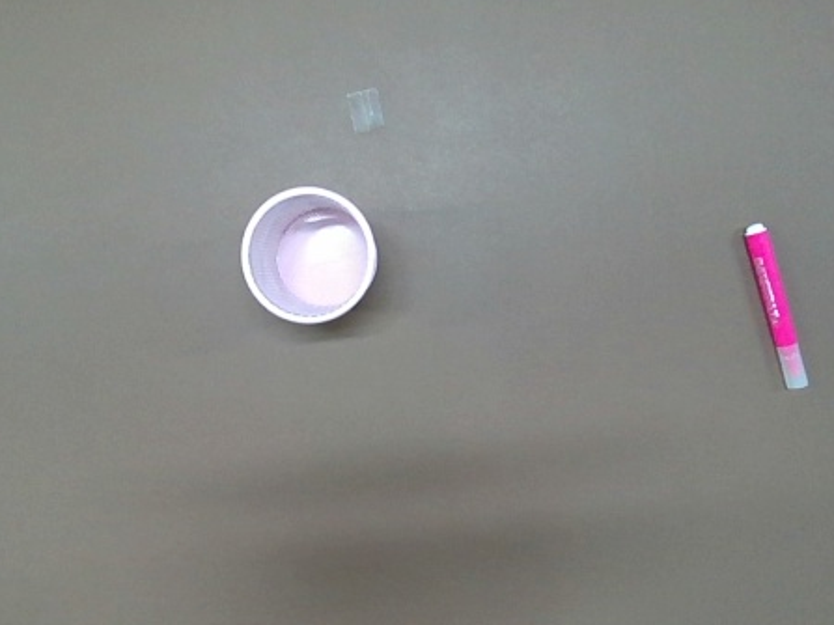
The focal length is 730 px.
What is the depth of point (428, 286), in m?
0.573
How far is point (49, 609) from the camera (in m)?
0.634
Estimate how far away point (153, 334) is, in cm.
59.3
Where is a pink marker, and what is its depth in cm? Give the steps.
Pixel: (777, 310)
Opposite edges: (753, 224), (799, 387)
Apparent size = √((799 − 753)² + (387 − 224)²) = 169 px
Physical size ≈ 13.3 cm
Depth = focal length × physical size / apparent size = 730 × 13.3 / 169 = 57.4 cm
